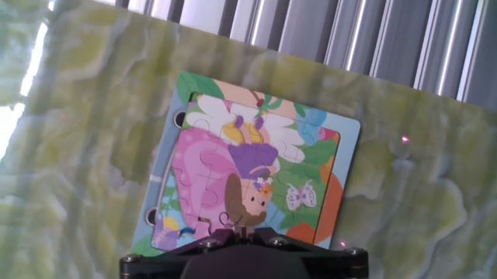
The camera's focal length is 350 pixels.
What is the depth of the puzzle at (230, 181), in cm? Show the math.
Physical span: about 14.8 cm
Opposite edges: (156, 161), (337, 210)
Span in pixels = sqrt((337 - 156)^2 + (210 - 161)^2) = 188 px
Distance = focal length * physical span / span in pixels = 350 * 14.8 / 188 = 27.6 cm
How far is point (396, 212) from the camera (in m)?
0.289
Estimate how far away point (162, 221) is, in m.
0.270
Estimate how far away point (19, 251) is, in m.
0.265
